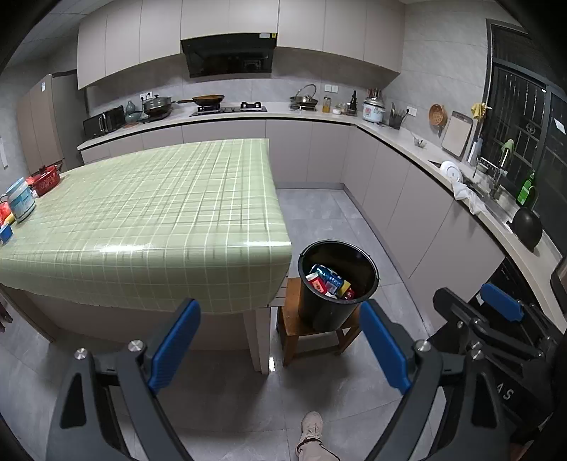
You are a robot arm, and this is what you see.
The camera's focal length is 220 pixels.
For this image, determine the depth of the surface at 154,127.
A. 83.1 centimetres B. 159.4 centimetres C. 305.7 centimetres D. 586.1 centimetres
B
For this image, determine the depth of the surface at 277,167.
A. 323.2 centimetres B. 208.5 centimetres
B
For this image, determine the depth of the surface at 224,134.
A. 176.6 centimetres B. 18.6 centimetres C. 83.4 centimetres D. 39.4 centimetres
A
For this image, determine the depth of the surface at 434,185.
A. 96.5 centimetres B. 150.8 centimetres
A
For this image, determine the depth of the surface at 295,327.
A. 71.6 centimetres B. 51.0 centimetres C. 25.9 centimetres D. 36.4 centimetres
A
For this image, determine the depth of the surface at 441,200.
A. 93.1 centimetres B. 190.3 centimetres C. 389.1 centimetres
A
